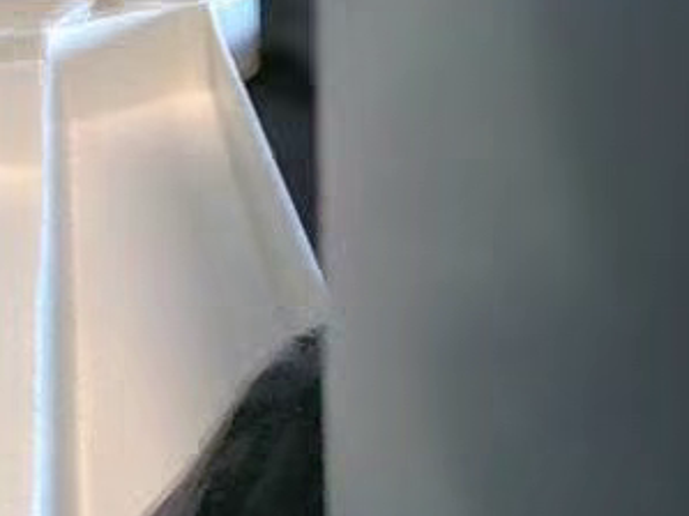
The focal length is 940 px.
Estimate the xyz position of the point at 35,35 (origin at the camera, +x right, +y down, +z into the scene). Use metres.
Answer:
(-0.088, -0.065, 0.288)

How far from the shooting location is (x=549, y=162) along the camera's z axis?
46 mm

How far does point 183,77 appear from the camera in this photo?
306 millimetres

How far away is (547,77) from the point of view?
45 mm

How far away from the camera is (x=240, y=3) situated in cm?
32.2

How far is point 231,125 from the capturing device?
0.873 feet

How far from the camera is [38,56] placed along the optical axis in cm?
28.3

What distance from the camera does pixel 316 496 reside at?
0.065 m

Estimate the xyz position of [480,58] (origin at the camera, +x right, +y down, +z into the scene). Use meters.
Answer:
(0.007, -0.010, 0.047)

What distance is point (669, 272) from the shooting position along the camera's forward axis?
1.78 inches

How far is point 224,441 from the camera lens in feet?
0.232
